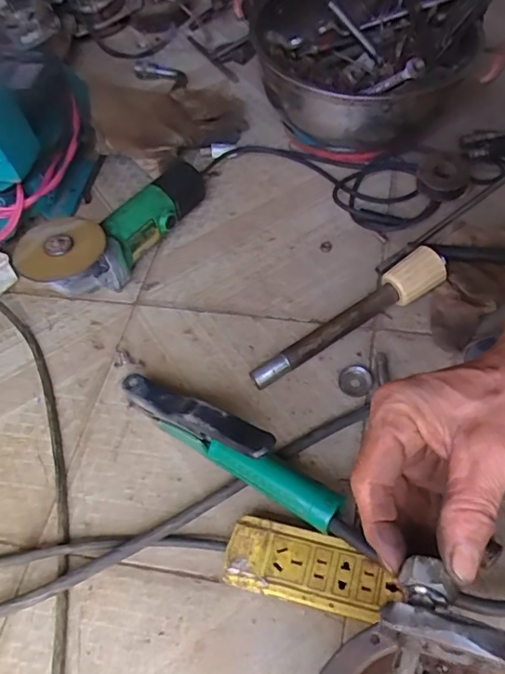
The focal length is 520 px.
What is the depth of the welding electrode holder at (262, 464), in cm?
48.1
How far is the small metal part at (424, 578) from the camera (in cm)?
23.2
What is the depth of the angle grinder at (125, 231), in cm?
64.2
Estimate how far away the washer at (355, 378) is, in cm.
55.9
